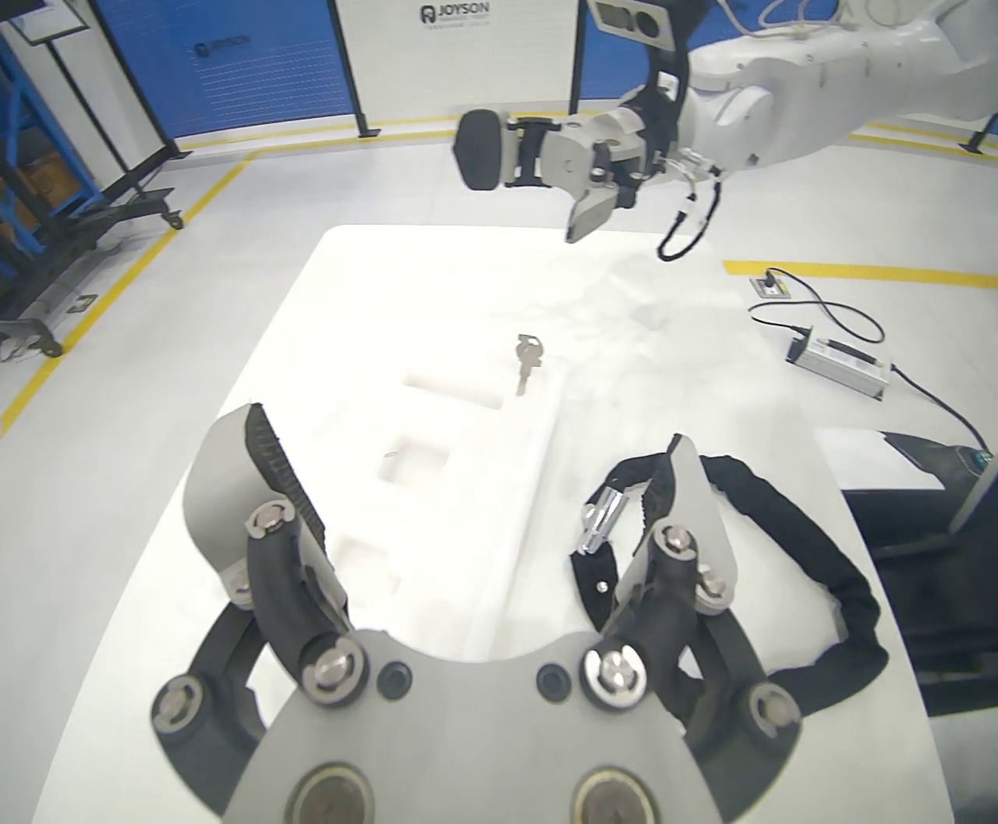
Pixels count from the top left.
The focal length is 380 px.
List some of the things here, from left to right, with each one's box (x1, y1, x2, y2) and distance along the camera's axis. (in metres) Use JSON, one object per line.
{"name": "black wheeled stand", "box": [44, 40, 184, 230], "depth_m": 1.847}
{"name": "blue partition panel", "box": [95, 0, 352, 137], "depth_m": 2.248}
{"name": "silver key", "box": [516, 335, 543, 396], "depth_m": 0.321}
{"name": "blue partition panel", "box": [580, 0, 837, 100], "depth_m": 2.234}
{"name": "white power adapter", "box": [786, 329, 891, 400], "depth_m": 1.037}

